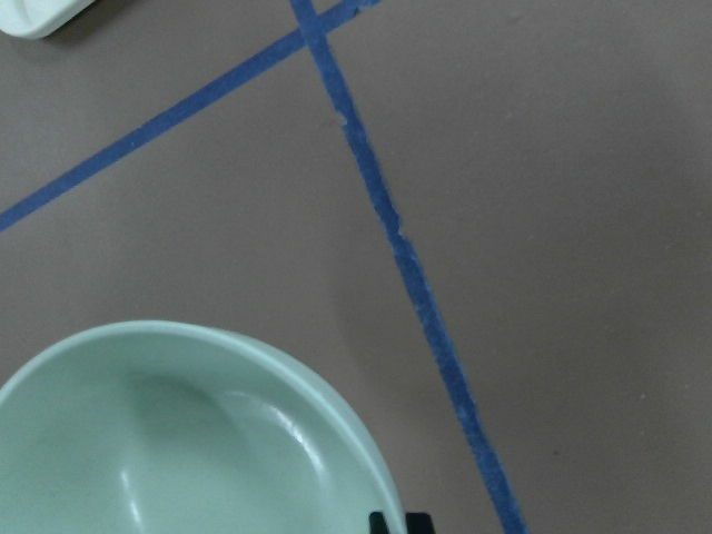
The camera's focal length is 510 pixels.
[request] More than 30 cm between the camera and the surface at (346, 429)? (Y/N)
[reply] N.
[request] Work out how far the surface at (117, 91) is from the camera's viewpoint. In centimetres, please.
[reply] 27.6 cm.
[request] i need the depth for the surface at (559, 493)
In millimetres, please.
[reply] 209 mm.
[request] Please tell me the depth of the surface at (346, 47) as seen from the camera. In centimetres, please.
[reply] 23.3 cm.
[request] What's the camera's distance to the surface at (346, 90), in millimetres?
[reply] 234 mm.
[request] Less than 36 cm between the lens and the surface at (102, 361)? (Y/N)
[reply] Y.
